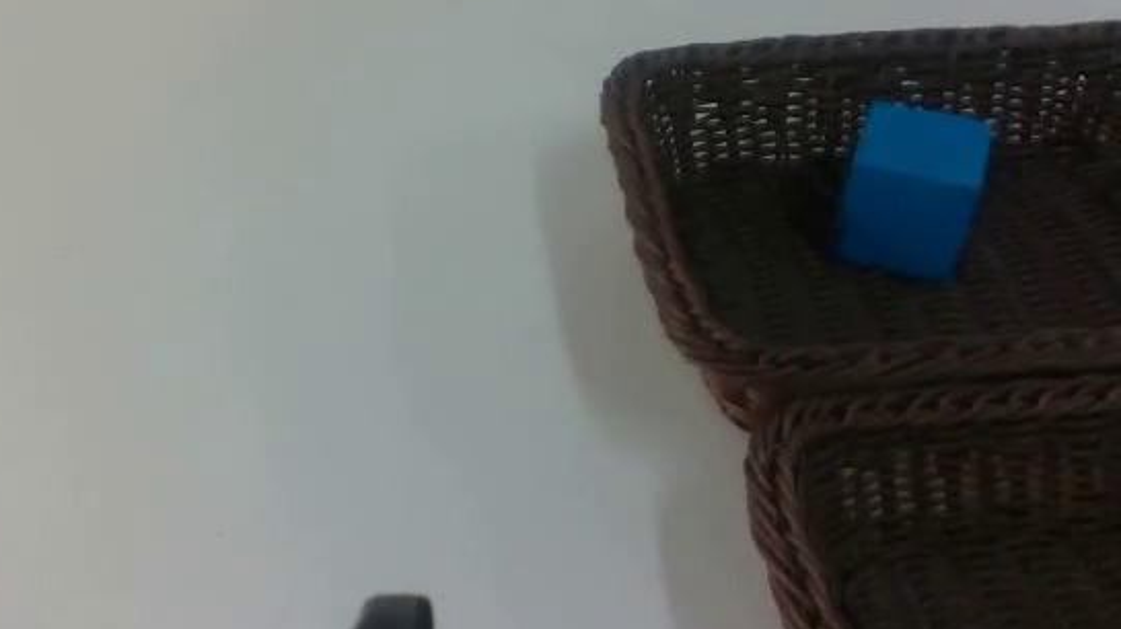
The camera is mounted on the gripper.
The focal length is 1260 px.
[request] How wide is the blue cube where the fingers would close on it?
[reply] 0.050 meters
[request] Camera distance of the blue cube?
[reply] 0.502 meters
